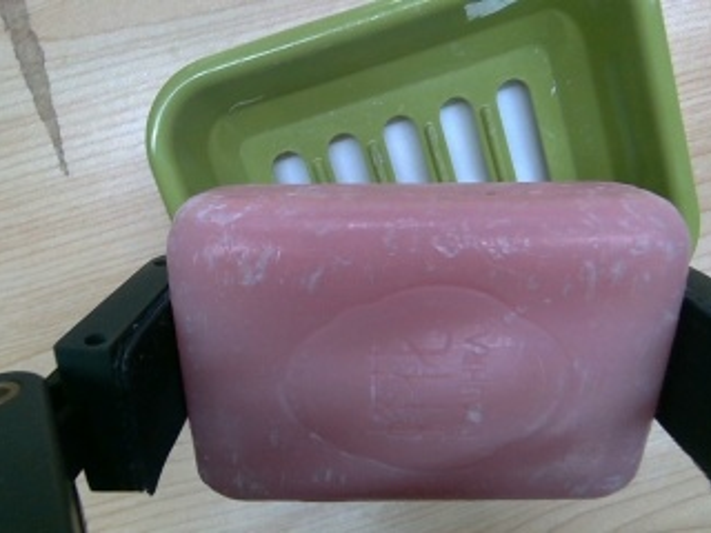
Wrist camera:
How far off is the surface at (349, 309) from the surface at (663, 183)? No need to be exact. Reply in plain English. Estimated: 10 centimetres.
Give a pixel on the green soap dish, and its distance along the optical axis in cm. (601, 89), 13 centimetres
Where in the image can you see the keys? This photo doesn't show any keys.
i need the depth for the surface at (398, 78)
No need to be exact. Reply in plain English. I'd say 14 centimetres.
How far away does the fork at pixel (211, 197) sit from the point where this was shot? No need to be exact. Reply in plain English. I don't see the fork anywhere in the frame.
